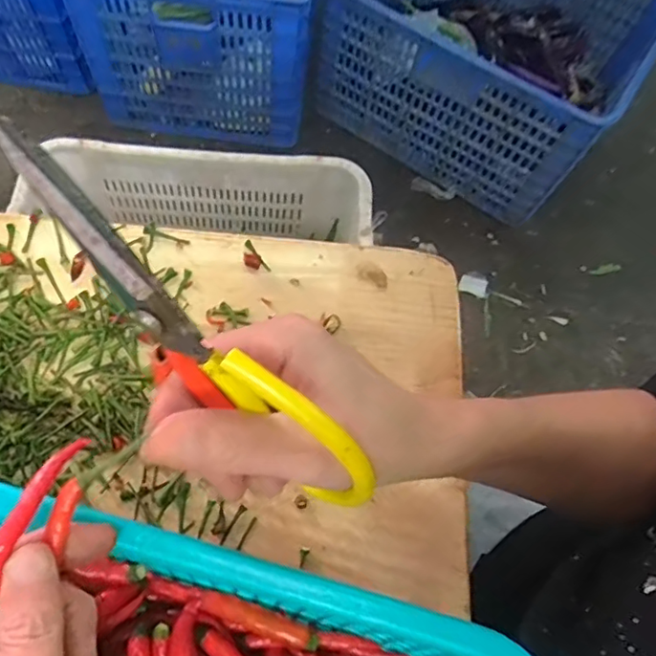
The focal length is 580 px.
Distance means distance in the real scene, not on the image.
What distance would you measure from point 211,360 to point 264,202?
0.944m

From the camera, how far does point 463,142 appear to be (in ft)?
4.092

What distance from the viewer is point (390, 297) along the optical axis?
0.426 meters

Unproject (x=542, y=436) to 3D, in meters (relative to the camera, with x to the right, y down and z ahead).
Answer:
(0.109, 0.055, 0.311)

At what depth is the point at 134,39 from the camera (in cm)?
110.3

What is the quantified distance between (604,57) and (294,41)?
0.747 metres

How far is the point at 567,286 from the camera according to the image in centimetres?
133.1

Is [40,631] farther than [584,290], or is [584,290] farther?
[584,290]

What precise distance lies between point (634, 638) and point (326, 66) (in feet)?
4.111

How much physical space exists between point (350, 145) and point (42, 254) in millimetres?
1125

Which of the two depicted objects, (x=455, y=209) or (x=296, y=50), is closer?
(x=296, y=50)

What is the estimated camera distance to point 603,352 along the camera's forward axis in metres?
1.241

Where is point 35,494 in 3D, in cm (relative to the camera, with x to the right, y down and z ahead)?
(-11.6, 6.6, 22.2)

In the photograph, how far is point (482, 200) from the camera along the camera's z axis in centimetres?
135.1

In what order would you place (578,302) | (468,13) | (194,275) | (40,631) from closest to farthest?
1. (40,631)
2. (194,275)
3. (578,302)
4. (468,13)

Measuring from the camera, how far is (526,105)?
1080 millimetres

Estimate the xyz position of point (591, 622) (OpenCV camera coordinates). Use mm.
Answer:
(125, 141, 296)

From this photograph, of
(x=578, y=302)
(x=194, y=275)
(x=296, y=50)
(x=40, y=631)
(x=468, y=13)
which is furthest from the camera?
(x=468, y=13)

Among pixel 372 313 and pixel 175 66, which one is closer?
pixel 372 313

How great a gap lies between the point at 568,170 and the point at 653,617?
1.048 meters

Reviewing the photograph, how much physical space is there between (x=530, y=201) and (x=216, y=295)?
1055mm

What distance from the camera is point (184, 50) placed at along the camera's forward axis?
3.674ft

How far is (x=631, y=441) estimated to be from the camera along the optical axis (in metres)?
0.334
